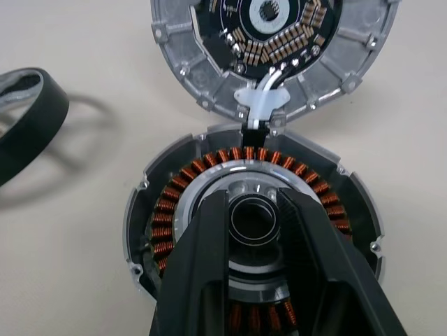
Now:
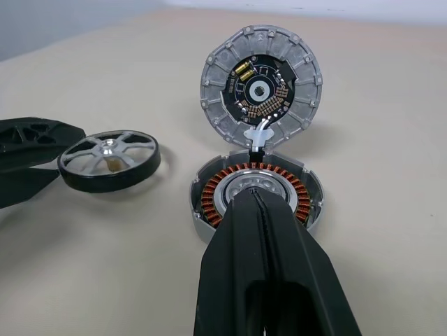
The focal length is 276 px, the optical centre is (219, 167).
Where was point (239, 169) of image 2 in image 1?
[223, 160]
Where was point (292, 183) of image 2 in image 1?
[318, 192]
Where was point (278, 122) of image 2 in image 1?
[299, 77]
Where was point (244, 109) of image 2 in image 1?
[236, 48]
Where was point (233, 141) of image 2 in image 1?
[215, 108]
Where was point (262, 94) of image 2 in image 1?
[274, 17]
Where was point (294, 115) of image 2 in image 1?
[331, 64]
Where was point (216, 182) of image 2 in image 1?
[181, 186]
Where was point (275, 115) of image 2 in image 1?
[295, 62]
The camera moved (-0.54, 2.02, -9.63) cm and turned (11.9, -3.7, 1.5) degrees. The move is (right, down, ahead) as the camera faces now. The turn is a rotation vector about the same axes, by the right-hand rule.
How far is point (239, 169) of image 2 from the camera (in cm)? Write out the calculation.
Match in image 1: (223, 160)
Lens distortion: small
Corrected for the turn = (223, 160) rotated by (-11.9, 3.7, -1.5) degrees = (242, 218)
Shift in y = 218 - 169 = 49 px
Pixels from centre = 218 - 167 = 51 px
Depth = (focal length * move down - pixels from centre * move ahead) / shift = (276 * 2.02 - 51 * (-9.63)) / 49 = (557.52 - (-491.13)) / 49 = 1048.65 / 49 = 21.4 cm
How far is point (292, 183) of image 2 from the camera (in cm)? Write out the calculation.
Match in image 1: (318, 192)
Lens distortion: small
Corrected for the turn = (318, 192) rotated by (-11.9, 3.7, -1.5) degrees = (345, 250)
Shift in y = 250 - 183 = 67 px
Pixels from centre = 250 - 167 = 83 px
Depth = (focal length * move down - pixels from centre * move ahead) / shift = (276 * 2.02 - 83 * (-9.63)) / 67 = (557.52 - (-799.29)) / 67 = 1356.81 / 67 = 20.3 cm
